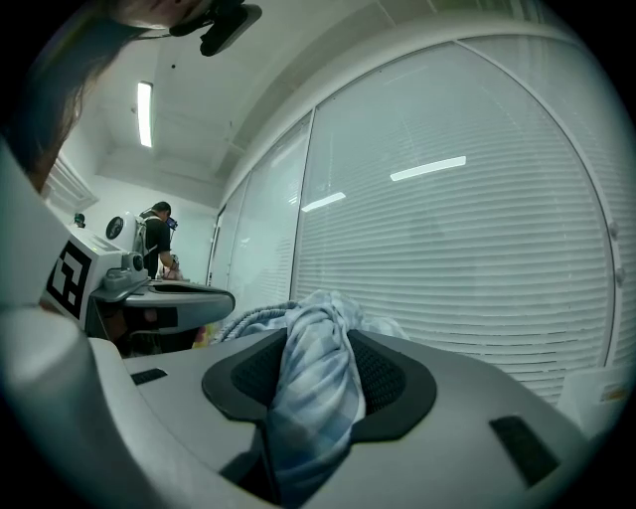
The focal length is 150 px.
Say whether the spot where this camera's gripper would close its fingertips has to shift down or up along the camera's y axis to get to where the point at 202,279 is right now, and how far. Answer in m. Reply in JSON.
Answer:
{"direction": "down", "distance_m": 0.397}

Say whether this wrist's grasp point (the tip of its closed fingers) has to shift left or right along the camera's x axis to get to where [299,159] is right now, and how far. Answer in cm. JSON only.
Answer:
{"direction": "left", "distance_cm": 10.5}

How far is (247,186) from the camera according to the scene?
1414mm

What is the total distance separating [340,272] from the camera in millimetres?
478

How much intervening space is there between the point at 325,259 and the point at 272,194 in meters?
0.671

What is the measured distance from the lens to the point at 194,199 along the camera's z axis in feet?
6.792

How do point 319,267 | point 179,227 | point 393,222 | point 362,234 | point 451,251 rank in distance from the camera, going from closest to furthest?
point 451,251 → point 393,222 → point 362,234 → point 319,267 → point 179,227

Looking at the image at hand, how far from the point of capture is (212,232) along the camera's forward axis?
226.1cm

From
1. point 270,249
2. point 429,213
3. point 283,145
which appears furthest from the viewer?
point 283,145

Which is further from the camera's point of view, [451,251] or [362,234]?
[362,234]

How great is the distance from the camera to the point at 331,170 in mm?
605

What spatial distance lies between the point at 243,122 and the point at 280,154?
151.5 centimetres

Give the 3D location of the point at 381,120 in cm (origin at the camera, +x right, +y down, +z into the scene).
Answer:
(25.5, -54.0, 46.9)

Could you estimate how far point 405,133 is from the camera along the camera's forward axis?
1.287 ft

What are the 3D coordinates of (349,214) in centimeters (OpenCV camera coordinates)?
(10.5, -13.2, 49.9)

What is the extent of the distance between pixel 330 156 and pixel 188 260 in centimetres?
264.9

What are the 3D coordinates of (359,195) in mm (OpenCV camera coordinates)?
(139, -197, 485)

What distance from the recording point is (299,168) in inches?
30.71

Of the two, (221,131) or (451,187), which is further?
(221,131)

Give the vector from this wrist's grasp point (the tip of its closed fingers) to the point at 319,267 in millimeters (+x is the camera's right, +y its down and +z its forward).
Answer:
(10, 2, 436)

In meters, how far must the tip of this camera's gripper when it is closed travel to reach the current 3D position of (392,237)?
0.362

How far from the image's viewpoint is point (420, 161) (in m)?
0.354

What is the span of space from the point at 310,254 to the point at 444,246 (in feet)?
1.450

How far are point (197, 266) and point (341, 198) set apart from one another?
2.638 m

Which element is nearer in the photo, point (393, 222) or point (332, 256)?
point (393, 222)

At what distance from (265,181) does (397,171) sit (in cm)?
100.7

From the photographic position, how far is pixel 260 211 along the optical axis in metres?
1.016
